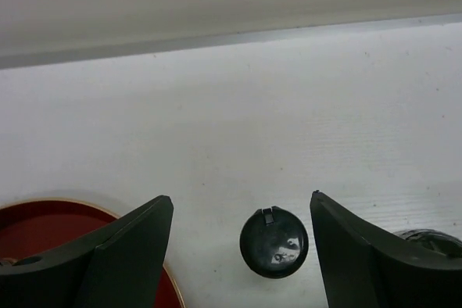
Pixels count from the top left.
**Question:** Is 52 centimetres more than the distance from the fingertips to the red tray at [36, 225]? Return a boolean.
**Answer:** true

